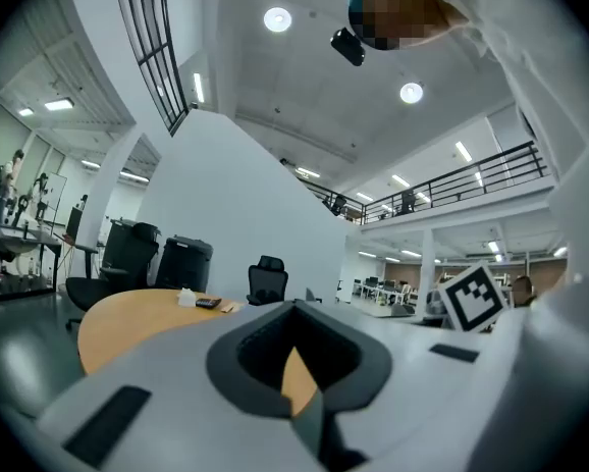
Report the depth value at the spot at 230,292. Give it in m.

The spot at 230,292 sits about 2.21 m away.

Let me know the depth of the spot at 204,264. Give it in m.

I'd say 1.65 m.

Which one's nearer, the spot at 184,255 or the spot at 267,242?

The spot at 184,255, by the look of it.

